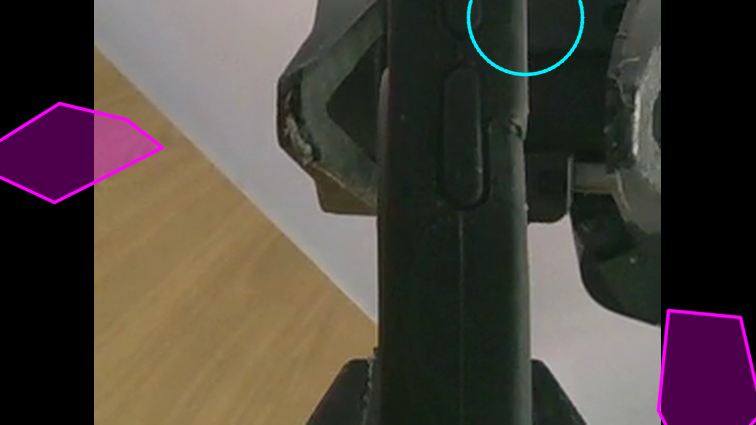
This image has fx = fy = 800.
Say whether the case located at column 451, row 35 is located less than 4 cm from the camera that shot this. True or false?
false
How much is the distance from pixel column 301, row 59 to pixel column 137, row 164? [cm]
53.5 cm
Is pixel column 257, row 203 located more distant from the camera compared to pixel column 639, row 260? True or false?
true
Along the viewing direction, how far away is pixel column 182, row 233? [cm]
65.4 cm
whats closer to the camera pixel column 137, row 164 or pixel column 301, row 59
pixel column 301, row 59
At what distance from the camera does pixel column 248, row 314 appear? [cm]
65.2 cm
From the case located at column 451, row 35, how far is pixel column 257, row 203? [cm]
76.2 cm
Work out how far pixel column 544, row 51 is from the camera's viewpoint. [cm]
21.5 cm
